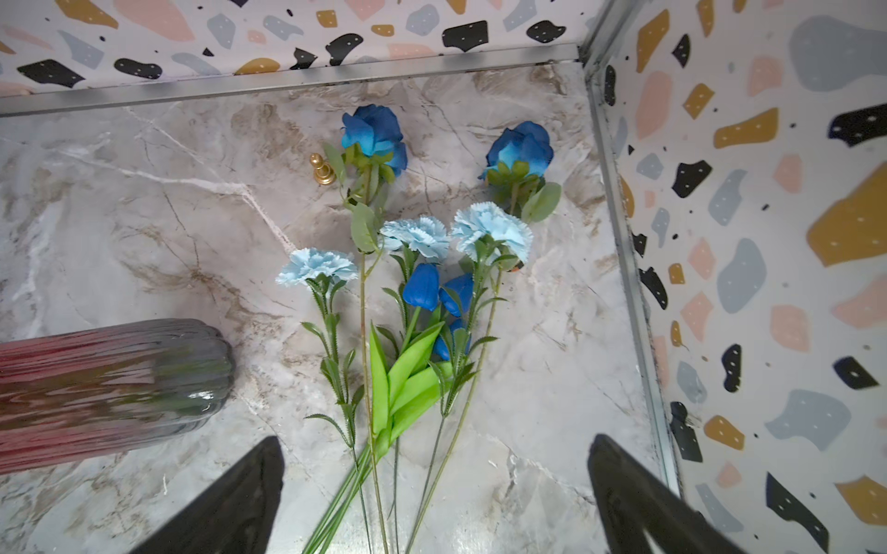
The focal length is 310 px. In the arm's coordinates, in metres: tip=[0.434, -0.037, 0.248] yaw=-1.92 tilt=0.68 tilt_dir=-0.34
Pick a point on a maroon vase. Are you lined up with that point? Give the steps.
Maroon vase: pixel (110, 383)
Going straight down, the gripper lands at: (439, 382)
Gap right in the picture ≈ -0.226 m
Gap up in the picture ≈ 0.004 m
Picture right, in the arm's axes = (cos(yaw), sin(yaw)) = (cos(-1.92), sin(-1.92)) = (-0.342, -0.940)
Picture up, in the arm's axes = (-sin(yaw), cos(yaw)) = (0.940, -0.342)
Move = gap right * picture right + gap up * picture up = -0.226 * (-0.342, -0.940) + 0.004 * (0.940, -0.342) = (0.081, 0.211) m
Target = tip + move = (0.434, -0.037) + (0.081, 0.211) = (0.515, 0.174) m
Distance to move = sqrt(0.081^2 + 0.211^2) = 0.226 m
Lined up (within 0.02 m)? 0.226 >= 0.02, so no
